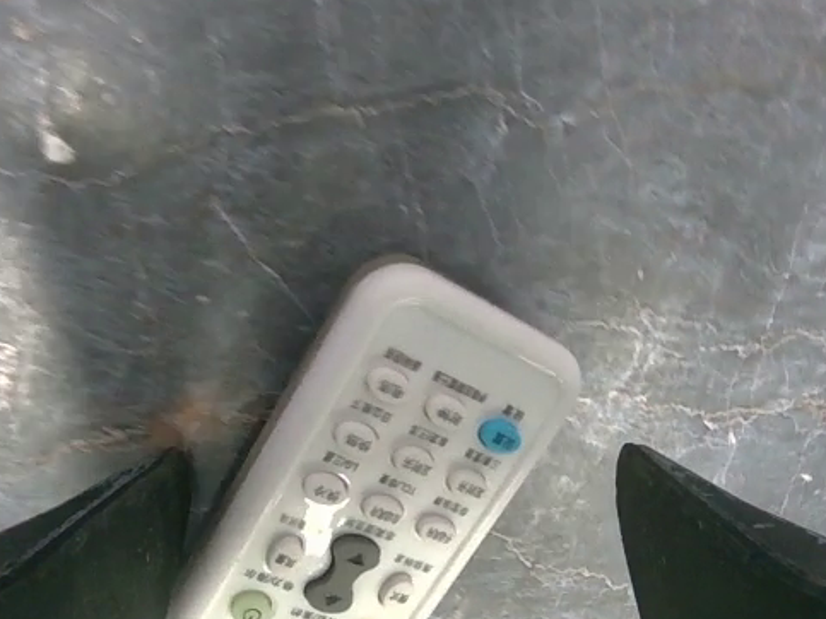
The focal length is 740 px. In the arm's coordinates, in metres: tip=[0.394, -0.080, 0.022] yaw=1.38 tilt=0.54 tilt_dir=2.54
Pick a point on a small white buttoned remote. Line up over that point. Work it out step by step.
Small white buttoned remote: pixel (426, 406)
Spot straight below the gripper: (400, 465)
Error right in the image ≈ 0.003 m
Error up in the image ≈ 0.018 m
Image right, in the arm's axes = (cos(yaw), sin(yaw)) = (cos(1.38), sin(1.38)) = (0.190, 0.982)
Image up, in the arm's axes = (-sin(yaw), cos(yaw)) = (-0.982, 0.190)
Move = error right × image right + error up × image up = 0.003 × (0.190, 0.982) + 0.018 × (-0.982, 0.190) = (-0.017, 0.006) m
Target = tip + move = (0.394, -0.080) + (-0.017, 0.006) = (0.377, -0.074) m
Length of the move = √((-0.017)² + 0.006²) = 0.018 m
Already lined up (within 0.02 m)? 0.018 < 0.02, so yes
